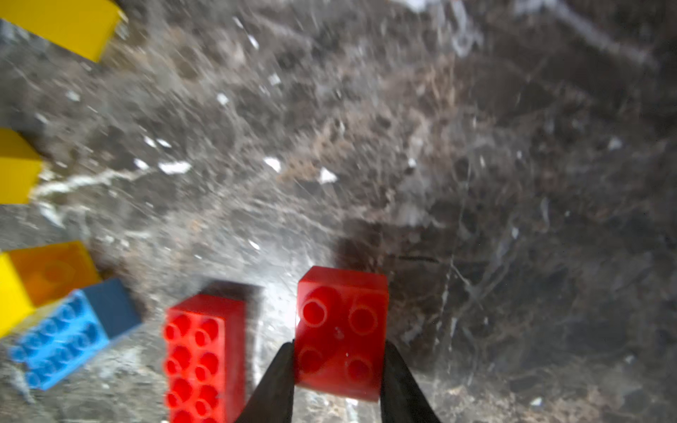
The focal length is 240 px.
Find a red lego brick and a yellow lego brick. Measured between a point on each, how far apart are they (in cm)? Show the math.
Red lego brick: at (342, 300), depth ≈ 8.7 cm
Yellow lego brick: at (76, 24), depth ≈ 11.8 cm
Difference in the image plane ≈ 17.7 cm
Depth difference = 11.8 - 8.7 = 3.1 cm
Distance = √(difference in the image plane² + depth difference²) = √(17.7² + 3.1²) = 18.0 cm
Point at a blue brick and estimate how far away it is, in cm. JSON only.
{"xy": [69, 337], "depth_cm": 13.0}
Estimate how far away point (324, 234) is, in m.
0.116
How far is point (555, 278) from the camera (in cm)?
9.7
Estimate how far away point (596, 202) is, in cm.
9.2
